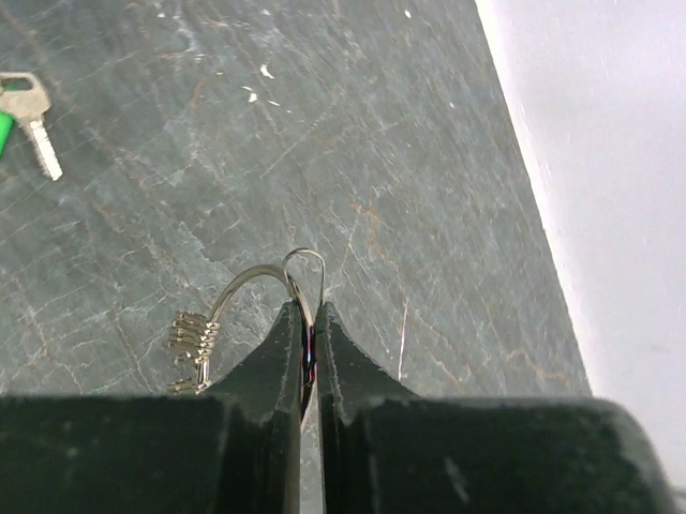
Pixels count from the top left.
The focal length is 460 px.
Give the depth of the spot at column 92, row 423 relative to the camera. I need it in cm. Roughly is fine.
I'd say 3 centimetres.
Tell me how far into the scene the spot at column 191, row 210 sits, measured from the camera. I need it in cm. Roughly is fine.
Approximately 27 centimetres.
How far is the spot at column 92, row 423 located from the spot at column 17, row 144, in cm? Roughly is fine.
Approximately 23 centimetres.
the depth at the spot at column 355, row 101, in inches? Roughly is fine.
Approximately 15 inches.
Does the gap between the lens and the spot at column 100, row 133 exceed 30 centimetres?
no
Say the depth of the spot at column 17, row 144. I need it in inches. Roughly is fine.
Somewhere near 8 inches.
